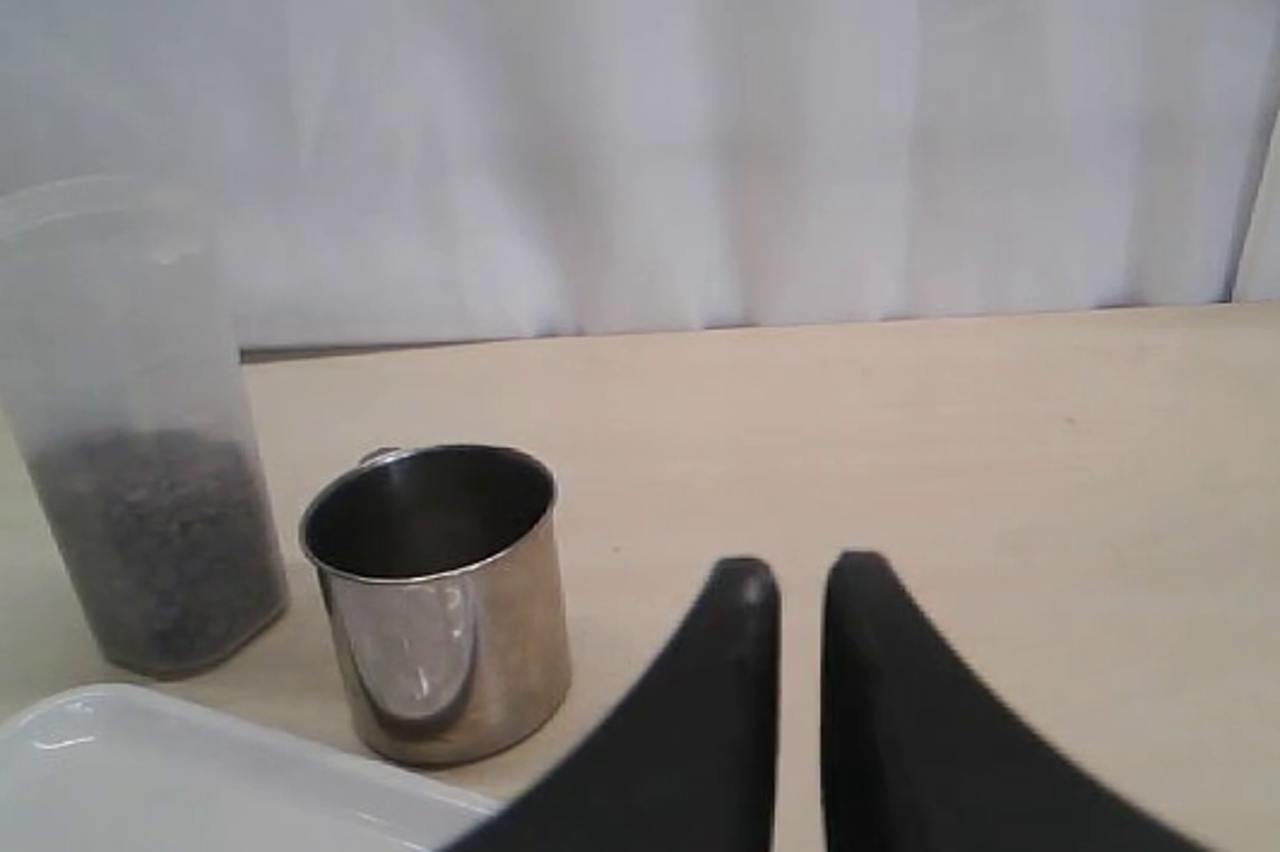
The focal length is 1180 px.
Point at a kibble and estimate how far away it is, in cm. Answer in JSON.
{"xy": [155, 513], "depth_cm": 41.9}
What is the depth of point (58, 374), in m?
0.388
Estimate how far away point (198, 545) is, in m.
0.433
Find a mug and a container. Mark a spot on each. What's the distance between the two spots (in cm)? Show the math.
Mug: pixel (429, 540), depth ≈ 44.1 cm
Container: pixel (119, 381), depth ≈ 39.5 cm
Gap across the image ≈ 10.7 cm
Depth gap = 44.1 − 39.5 = 4.6 cm
Distance = √(gap across the image² + depth gap²) = √(10.7² + 4.6²) = 11.6 cm
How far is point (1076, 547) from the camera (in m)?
0.513
